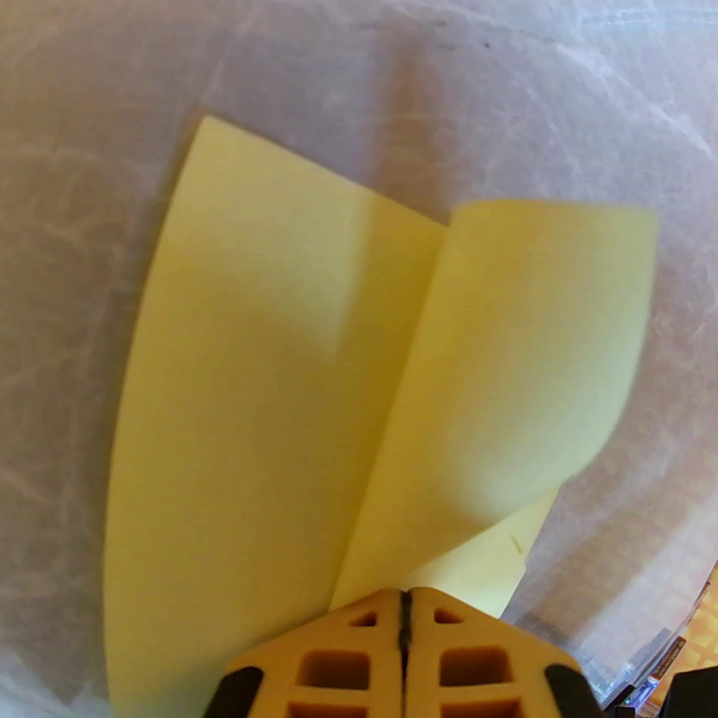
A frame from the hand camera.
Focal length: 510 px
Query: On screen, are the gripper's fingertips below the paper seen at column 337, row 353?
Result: yes
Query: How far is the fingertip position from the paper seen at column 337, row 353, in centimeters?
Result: 5.1 cm
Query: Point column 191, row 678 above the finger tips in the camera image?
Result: no
